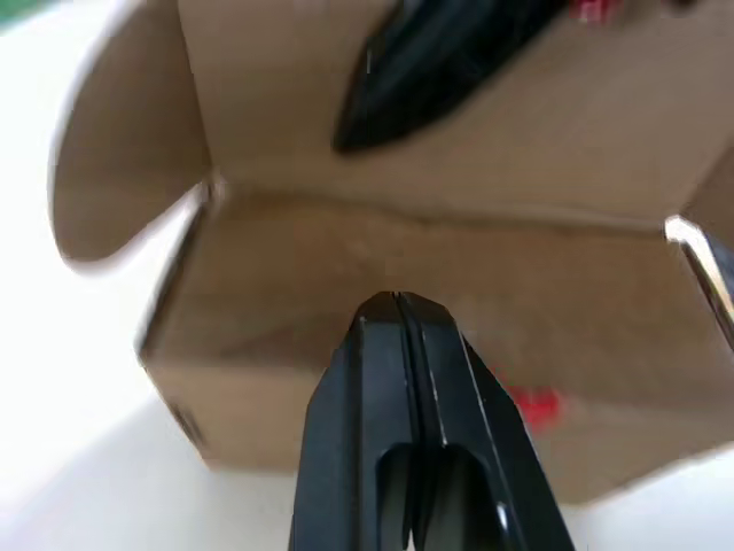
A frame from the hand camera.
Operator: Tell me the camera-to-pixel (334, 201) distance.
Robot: 5.4 inches
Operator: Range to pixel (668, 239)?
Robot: 5.7 inches
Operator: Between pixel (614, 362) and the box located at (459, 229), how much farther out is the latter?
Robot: 1.2 inches
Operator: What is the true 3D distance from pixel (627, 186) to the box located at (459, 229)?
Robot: 2.0 inches
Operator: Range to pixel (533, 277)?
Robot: 5.0 inches
